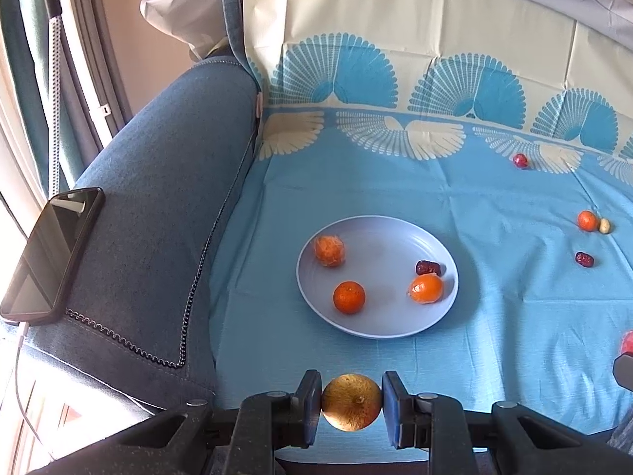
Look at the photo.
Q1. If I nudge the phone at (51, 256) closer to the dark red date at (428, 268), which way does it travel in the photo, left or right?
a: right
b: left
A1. a

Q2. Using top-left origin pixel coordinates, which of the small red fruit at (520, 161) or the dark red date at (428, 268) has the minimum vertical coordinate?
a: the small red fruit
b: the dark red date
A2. a

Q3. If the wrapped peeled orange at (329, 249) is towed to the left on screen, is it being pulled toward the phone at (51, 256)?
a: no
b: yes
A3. b

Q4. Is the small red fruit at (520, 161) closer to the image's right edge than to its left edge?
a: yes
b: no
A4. a

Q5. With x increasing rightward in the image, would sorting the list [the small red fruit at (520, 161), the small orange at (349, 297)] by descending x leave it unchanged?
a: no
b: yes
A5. b

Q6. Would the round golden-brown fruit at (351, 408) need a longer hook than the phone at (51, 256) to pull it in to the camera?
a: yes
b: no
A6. b

